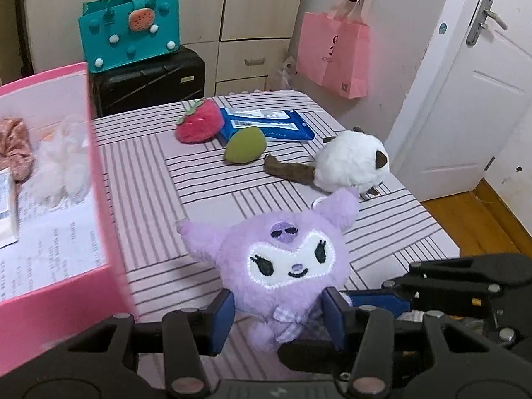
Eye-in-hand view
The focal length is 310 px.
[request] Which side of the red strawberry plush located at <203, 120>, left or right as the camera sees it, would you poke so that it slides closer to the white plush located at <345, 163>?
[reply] Left
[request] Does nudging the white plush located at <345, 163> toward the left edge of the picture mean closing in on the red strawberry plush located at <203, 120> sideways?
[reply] Yes
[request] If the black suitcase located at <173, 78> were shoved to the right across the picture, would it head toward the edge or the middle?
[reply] The middle
